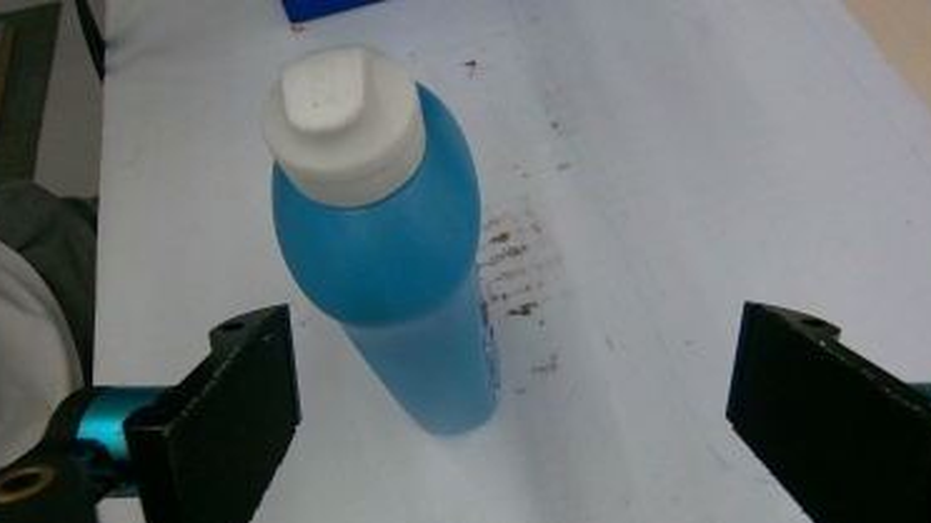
From the image, the width of the cap is estimated at 3.0 centimeters.
The real-world distance between the cap at (344, 111) and the bottle at (376, 201) is approximately 2.1 centimeters.
The cap lies at roughly 9.8 centimeters from the camera.
